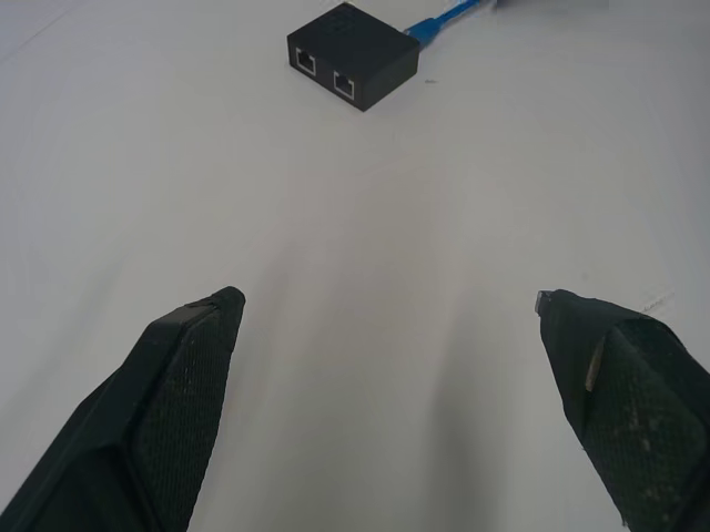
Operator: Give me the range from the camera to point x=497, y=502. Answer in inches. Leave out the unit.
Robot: 5.2
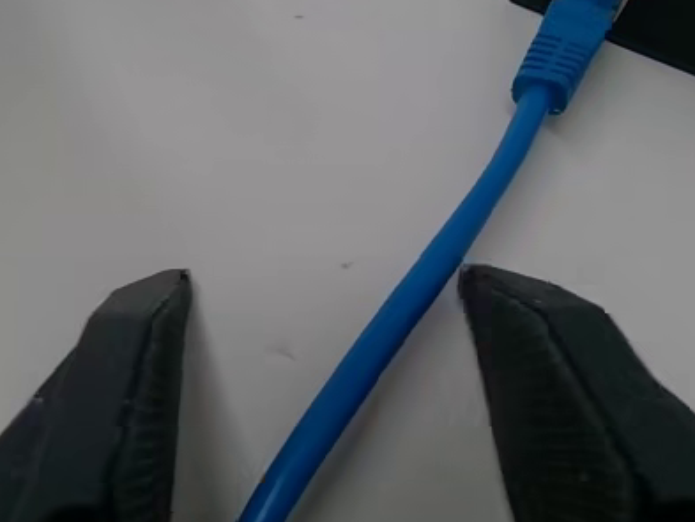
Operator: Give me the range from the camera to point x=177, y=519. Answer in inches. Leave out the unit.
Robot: 3.6
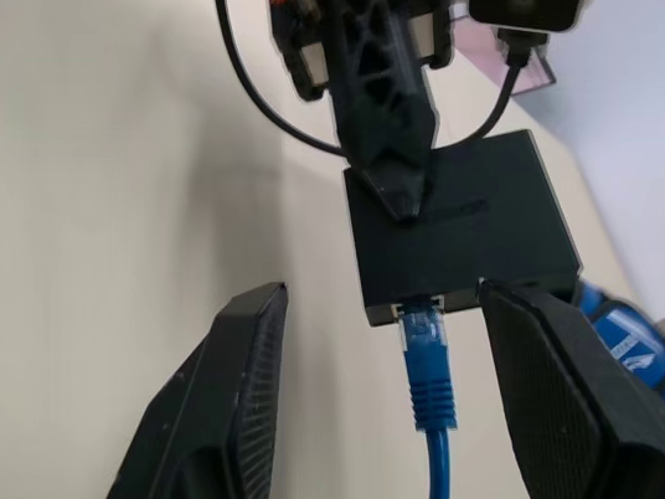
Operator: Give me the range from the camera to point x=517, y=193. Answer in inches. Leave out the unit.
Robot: 5.3
